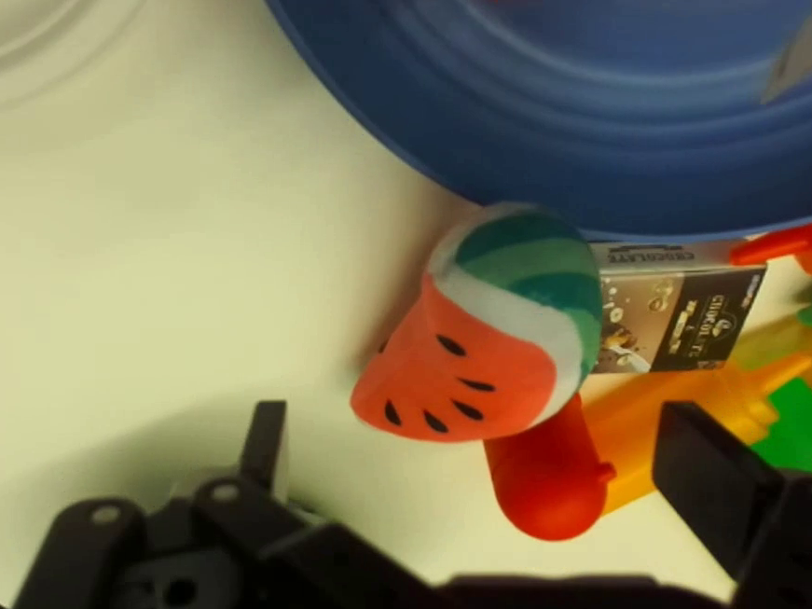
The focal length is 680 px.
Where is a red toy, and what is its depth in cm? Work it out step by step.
Position in the image: (553, 490)
Edge pixels: (498, 503), (598, 455)
Span in the image = √((598 − 498)² + (503 − 455)²) = 111 px
Actual span ≈ 4.1 cm
Distance = focal length × actual span ÷ span in the image = 680 × 4.1 ÷ 111 = 25.1 cm
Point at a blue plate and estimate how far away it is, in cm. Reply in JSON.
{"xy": [576, 158], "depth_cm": 19.7}
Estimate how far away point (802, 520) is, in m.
0.102
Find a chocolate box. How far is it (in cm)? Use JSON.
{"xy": [678, 317], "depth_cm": 23.6}
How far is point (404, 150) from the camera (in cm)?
17.8
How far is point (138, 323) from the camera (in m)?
0.256
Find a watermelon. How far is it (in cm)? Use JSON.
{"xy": [482, 336], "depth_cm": 17.3}
